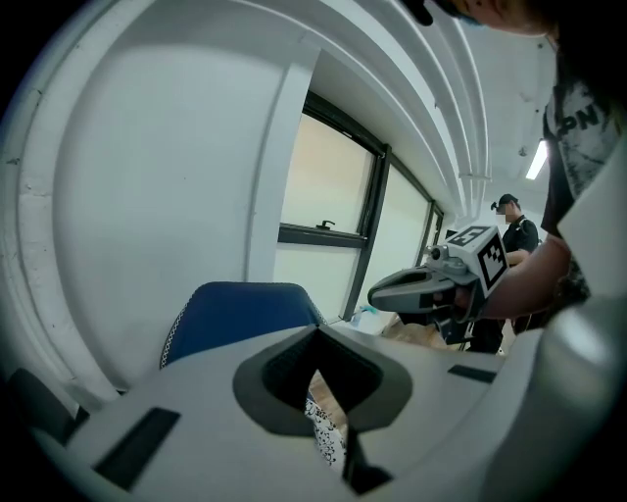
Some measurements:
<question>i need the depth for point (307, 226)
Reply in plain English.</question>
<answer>Looks like 921 mm.</answer>
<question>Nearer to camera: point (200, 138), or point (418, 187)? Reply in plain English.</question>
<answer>Point (200, 138).</answer>
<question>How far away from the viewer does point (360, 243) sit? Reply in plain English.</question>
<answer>Maybe 1215 mm.</answer>
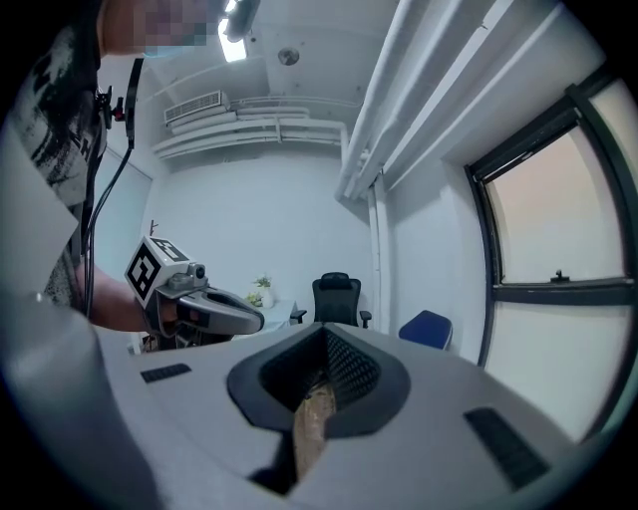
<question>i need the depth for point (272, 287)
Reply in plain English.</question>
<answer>Looks like 1658 mm.</answer>
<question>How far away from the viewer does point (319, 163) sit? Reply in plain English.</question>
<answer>Maybe 1900 mm.</answer>
